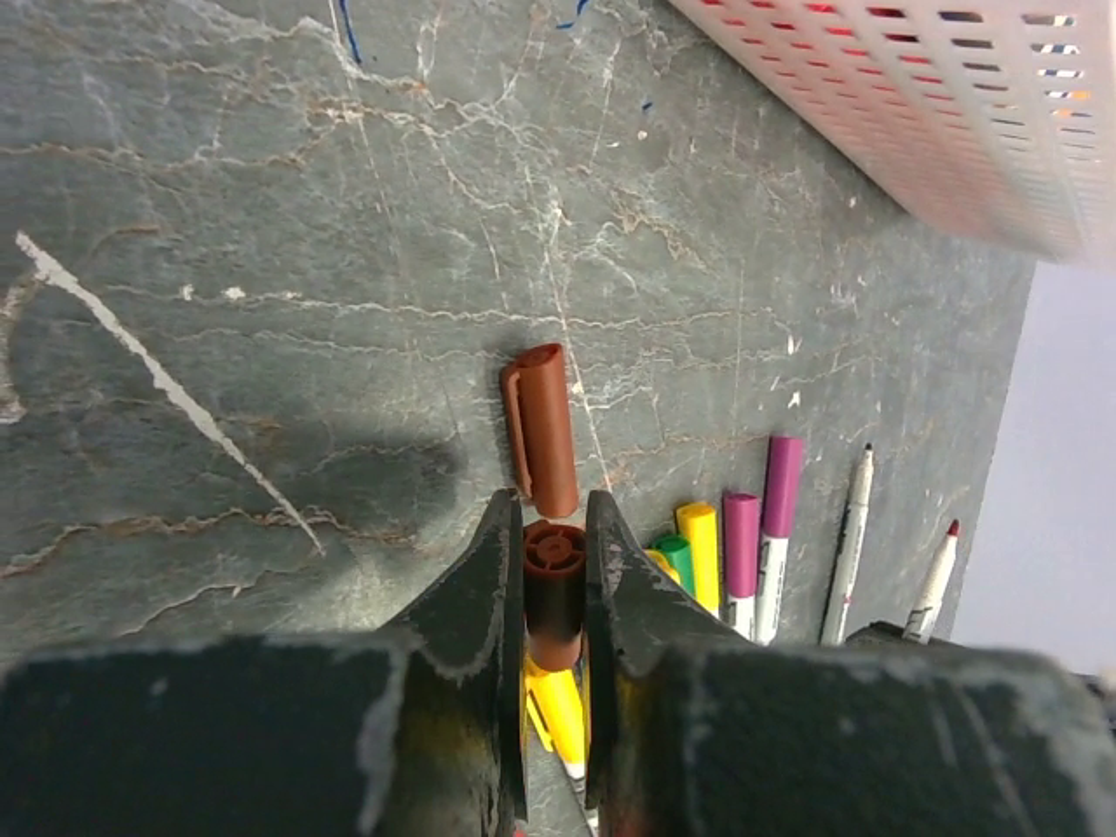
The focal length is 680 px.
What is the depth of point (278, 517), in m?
0.12
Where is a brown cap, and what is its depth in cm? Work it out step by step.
Position in the image: (532, 382)
Edges: (510, 435), (571, 429)
Size in the image = √((571 − 510)² + (435 − 429)²) = 61 px
Real size ≈ 1.4 cm
Depth = focal length × real size / size in the image = 680 × 1.4 / 61 = 15.6 cm
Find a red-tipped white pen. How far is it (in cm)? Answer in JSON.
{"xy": [928, 605], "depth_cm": 31.0}
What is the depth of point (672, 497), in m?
0.22
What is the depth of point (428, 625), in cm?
7.9
